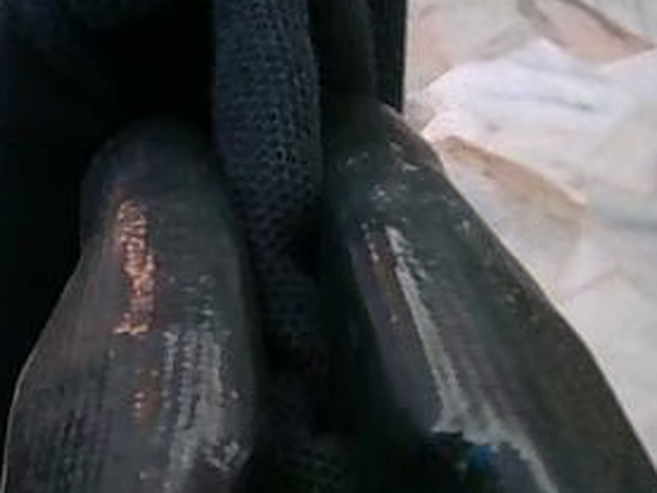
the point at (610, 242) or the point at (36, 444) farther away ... The point at (610, 242).
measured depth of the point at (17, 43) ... 80 mm.
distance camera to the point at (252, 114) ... 72 mm.
